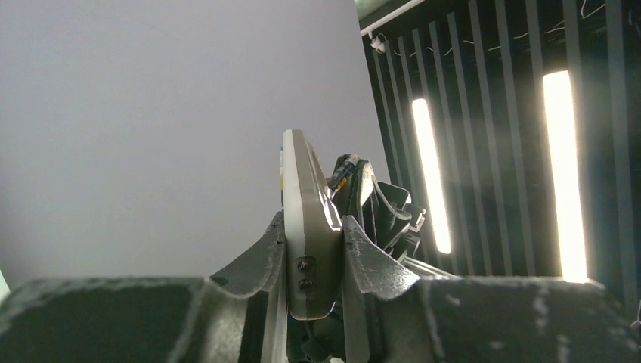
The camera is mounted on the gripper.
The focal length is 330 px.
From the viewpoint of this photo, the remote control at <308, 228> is 4.3 inches away.
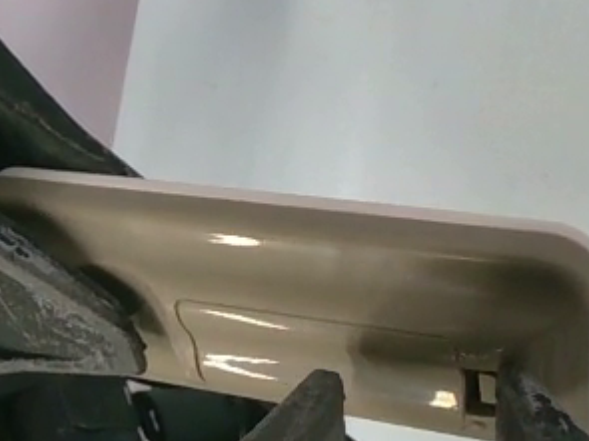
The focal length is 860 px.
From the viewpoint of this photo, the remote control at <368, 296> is 5.9 inches away.
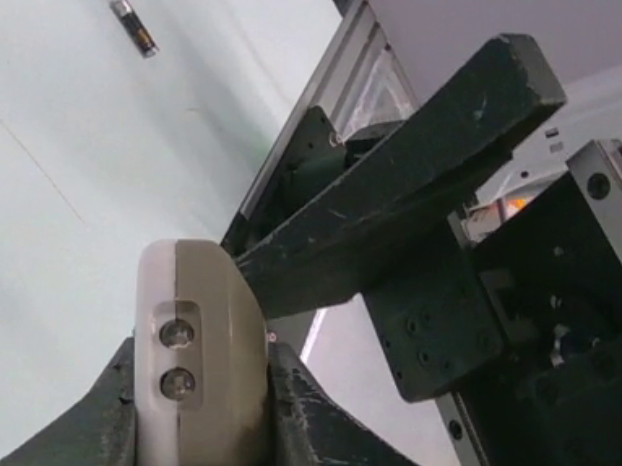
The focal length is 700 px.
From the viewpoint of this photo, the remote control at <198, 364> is 4.0 inches away.
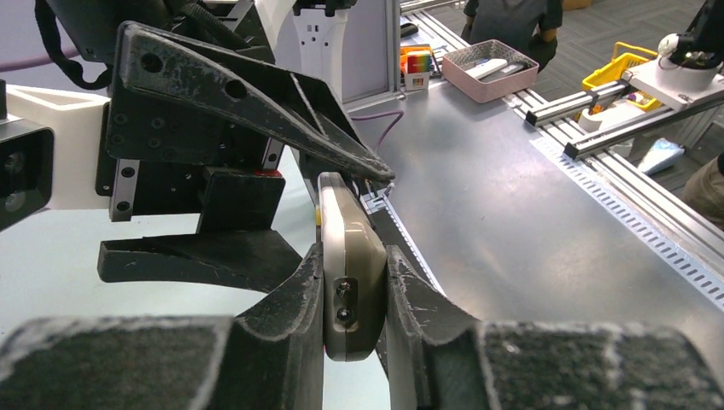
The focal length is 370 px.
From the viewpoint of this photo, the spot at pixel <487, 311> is 21.3 inches away.
